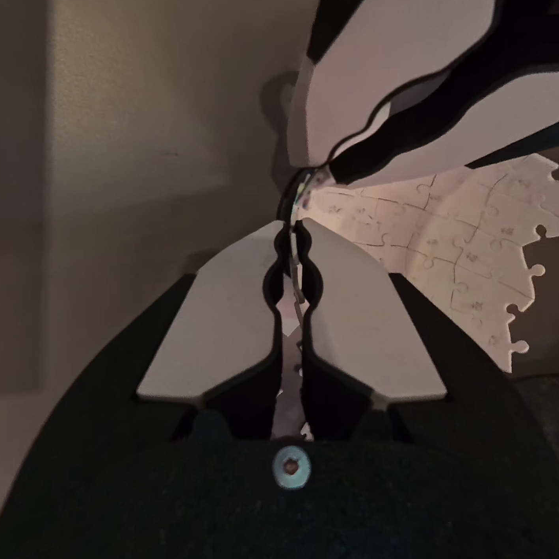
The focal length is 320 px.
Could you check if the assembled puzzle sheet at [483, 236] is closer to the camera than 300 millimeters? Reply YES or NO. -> YES.
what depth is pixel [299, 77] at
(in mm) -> 85
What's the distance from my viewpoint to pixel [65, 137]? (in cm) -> 12.9
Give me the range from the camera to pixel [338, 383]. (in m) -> 0.069
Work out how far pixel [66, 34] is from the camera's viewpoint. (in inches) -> 4.7
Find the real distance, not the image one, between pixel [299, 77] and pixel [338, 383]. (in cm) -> 8.2
